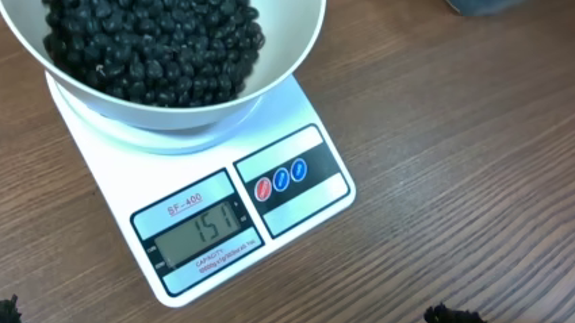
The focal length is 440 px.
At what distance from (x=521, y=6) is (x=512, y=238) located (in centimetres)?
23.3

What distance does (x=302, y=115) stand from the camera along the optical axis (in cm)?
30.6

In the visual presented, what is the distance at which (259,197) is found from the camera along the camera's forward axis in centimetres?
28.1

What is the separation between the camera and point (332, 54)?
36.0 centimetres

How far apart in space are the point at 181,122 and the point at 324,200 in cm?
12.3

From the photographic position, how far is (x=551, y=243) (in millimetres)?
372

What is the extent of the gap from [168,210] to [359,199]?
0.141 meters

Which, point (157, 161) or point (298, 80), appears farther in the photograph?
point (298, 80)

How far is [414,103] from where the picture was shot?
1.219ft

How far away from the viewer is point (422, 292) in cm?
32.1

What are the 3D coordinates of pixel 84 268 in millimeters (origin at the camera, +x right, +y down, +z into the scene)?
(-122, 64, 251)

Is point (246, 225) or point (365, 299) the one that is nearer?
point (246, 225)

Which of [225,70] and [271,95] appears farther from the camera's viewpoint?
[271,95]

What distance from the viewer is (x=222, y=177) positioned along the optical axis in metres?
0.274

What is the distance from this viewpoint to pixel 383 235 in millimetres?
325

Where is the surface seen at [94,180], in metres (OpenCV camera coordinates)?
(-0.123, 0.012, 0.268)

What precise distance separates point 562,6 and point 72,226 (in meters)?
0.495

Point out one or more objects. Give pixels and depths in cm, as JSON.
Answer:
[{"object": "scale", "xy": [306, 207], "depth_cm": 29.2}]
